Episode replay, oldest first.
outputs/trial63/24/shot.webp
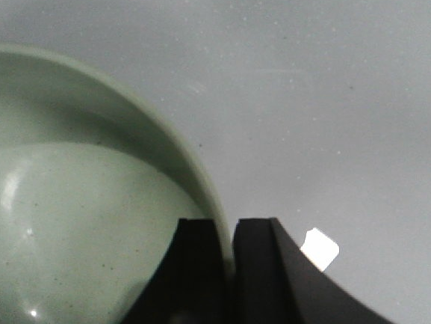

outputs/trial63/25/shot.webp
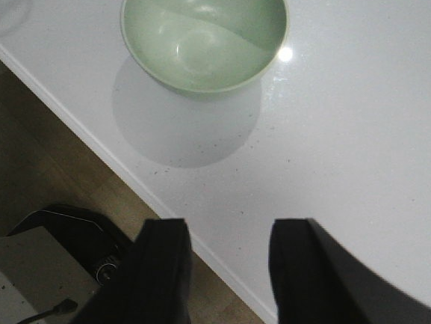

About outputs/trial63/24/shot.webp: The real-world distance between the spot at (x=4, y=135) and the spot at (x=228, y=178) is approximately 9.0 cm.
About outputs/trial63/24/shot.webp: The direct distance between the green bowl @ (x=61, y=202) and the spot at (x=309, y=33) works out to 12.2 cm.
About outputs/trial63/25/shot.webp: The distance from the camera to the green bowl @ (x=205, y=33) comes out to 34.1 cm.
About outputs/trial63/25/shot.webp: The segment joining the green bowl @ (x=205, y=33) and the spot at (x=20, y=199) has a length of 100.7 cm.
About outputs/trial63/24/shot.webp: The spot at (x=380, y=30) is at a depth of 13.9 cm.
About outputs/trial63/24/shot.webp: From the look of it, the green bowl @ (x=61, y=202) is 15.6 cm from the camera.
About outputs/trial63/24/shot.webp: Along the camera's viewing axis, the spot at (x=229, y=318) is 7.9 cm out.
